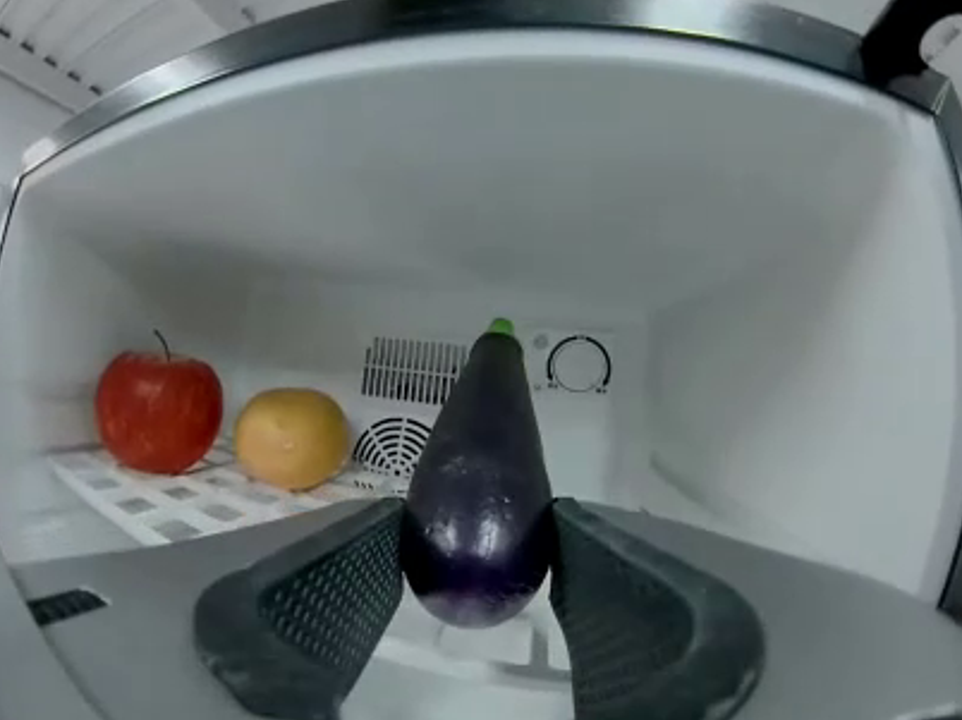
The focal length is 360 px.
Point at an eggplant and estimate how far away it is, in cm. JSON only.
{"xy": [479, 479], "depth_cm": 10.0}
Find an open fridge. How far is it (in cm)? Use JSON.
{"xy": [800, 307], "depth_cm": 9.3}
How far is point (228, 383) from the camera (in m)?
0.284
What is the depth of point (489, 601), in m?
0.090
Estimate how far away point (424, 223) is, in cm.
14.6
